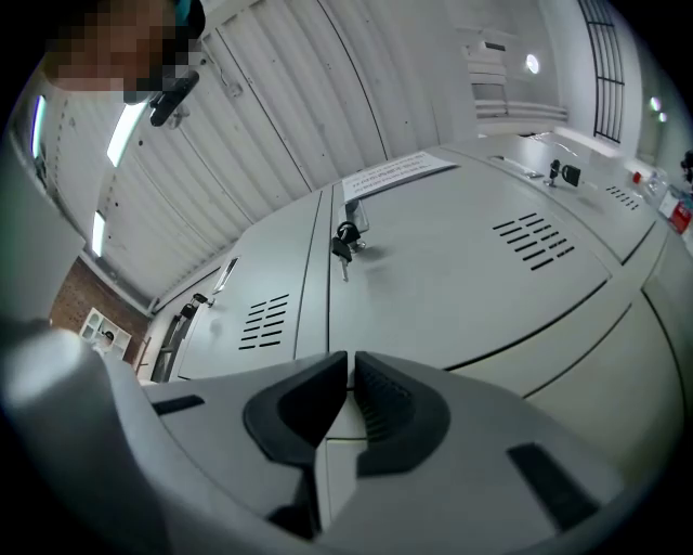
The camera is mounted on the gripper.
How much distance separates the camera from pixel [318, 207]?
312 millimeters
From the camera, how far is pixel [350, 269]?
166 millimeters
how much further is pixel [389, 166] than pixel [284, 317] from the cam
169 millimeters
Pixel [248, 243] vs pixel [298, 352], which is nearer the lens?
Pixel [298, 352]
